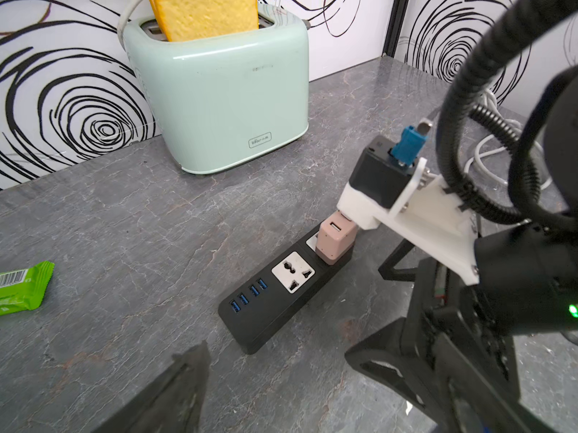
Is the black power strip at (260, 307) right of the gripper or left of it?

left

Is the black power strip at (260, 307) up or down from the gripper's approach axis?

down

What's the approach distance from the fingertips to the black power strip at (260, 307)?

approximately 4.3 inches

